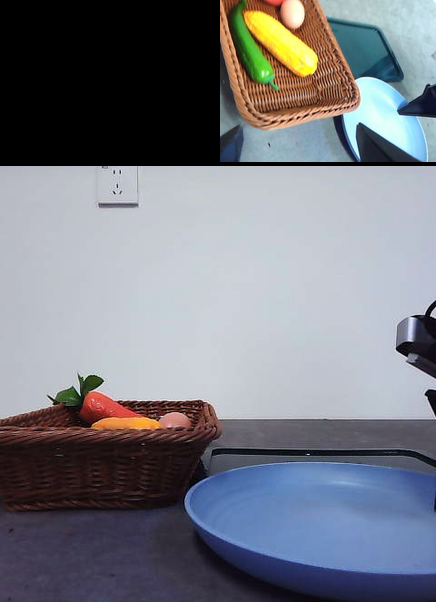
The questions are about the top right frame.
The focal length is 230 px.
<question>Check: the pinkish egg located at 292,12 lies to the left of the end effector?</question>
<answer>Yes.</answer>
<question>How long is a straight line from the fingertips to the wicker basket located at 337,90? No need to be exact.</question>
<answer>Roughly 10 in.</answer>
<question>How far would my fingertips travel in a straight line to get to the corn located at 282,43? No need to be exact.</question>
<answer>Roughly 9 in.</answer>
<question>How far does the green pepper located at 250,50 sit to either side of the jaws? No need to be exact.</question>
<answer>Left by 3 in.</answer>
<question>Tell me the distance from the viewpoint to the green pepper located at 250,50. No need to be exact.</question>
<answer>Roughly 13 in.</answer>
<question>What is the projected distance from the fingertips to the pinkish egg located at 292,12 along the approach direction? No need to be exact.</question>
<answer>Roughly 12 in.</answer>
